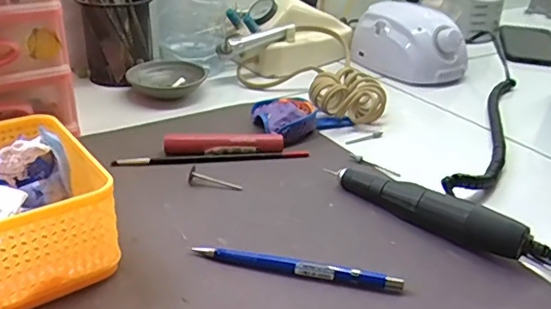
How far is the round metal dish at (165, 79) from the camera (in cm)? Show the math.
Edge pixels: (125, 77), (207, 77)
Physical size parallel to the image plane ≈ 9.4 cm
Apparent size = 207 − 125 = 82 px
Focal length ≈ 530 px
Distance = focal length × physical size / apparent size = 530 × 9.4 / 82 = 60.8 cm
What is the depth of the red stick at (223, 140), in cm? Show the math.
Edge pixels: (163, 144), (283, 144)
Physical size parallel to the image plane ≈ 10.9 cm
Apparent size = 283 − 163 = 120 px
Distance = focal length × physical size / apparent size = 530 × 10.9 / 120 = 48.1 cm
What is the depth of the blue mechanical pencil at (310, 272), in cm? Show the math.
Edge pixels: (190, 250), (403, 286)
Physical size parallel to the image plane ≈ 13.9 cm
Apparent size = √((403 − 190)² + (286 − 250)²) = 216 px
Distance = focal length × physical size / apparent size = 530 × 13.9 / 216 = 34.1 cm
